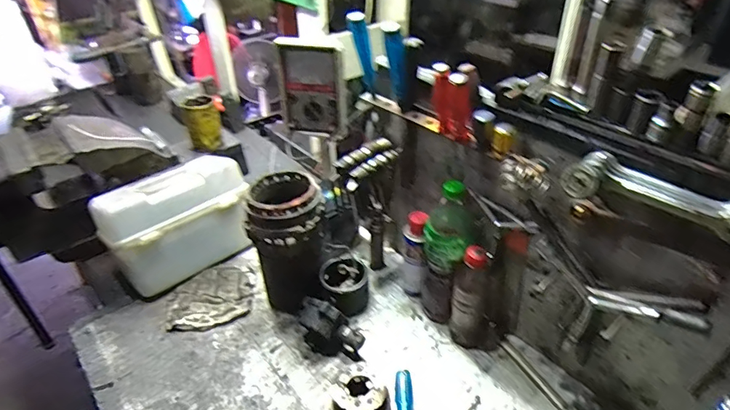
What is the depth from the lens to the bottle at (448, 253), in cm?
74.7
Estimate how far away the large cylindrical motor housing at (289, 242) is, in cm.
82.0
